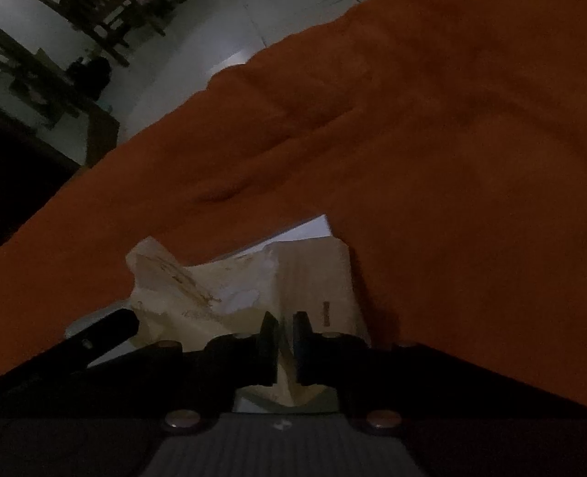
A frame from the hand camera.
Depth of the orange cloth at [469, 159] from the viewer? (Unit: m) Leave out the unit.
0.269
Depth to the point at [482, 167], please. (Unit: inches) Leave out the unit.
10.3
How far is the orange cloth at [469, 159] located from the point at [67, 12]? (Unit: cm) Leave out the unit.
255.8
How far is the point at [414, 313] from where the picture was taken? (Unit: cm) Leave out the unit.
24.6
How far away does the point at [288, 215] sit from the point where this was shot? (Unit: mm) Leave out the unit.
331
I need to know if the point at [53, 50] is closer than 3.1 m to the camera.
Yes.
